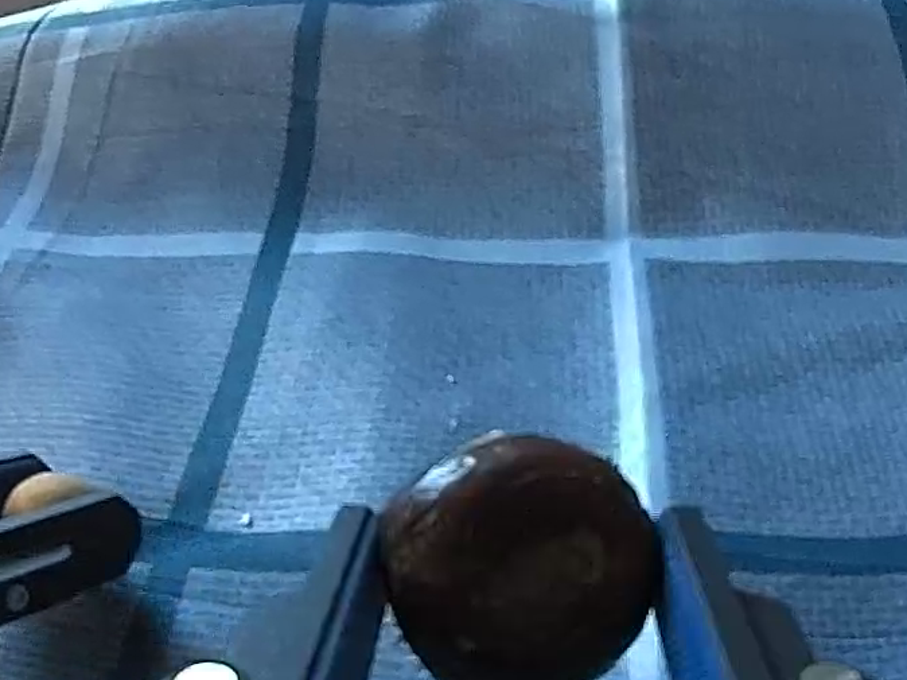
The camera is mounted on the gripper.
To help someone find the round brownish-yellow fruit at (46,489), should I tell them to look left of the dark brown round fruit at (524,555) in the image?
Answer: Yes
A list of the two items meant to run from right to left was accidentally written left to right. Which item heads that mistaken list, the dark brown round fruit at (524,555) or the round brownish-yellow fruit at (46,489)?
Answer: The round brownish-yellow fruit
